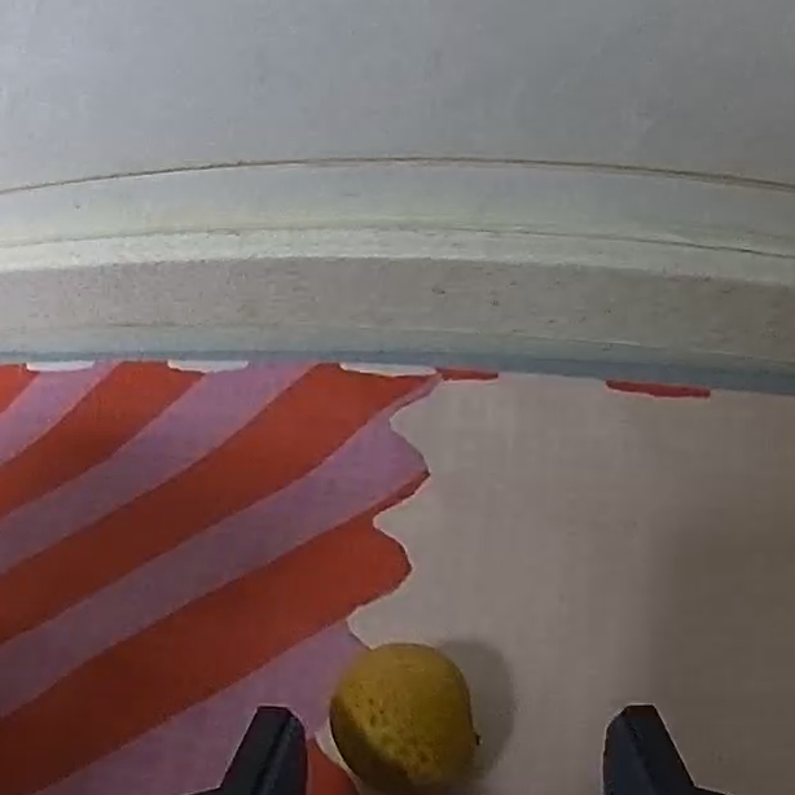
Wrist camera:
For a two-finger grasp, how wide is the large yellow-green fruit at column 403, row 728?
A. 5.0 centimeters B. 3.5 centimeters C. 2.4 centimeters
C

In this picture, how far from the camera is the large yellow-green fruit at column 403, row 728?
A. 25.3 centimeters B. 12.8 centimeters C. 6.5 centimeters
B

